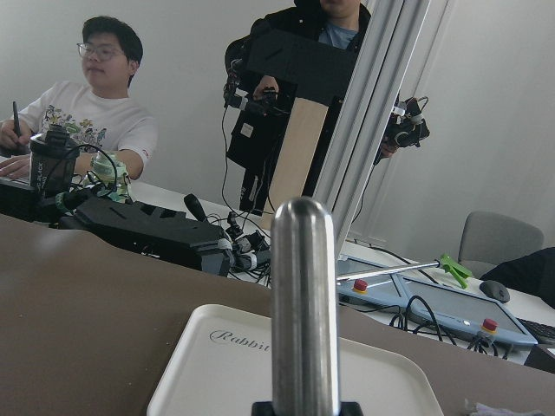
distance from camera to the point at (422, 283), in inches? It's roughly 42.1 inches from the lens.
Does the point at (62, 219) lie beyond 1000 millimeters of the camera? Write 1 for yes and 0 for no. 0
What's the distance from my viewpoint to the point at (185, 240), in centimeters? 67.0 centimeters.
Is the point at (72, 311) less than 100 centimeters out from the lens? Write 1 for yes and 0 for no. 1
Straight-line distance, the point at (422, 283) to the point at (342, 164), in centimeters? Looks like 65.8 centimeters.
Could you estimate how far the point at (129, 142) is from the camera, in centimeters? I'd say 139.2 centimeters.
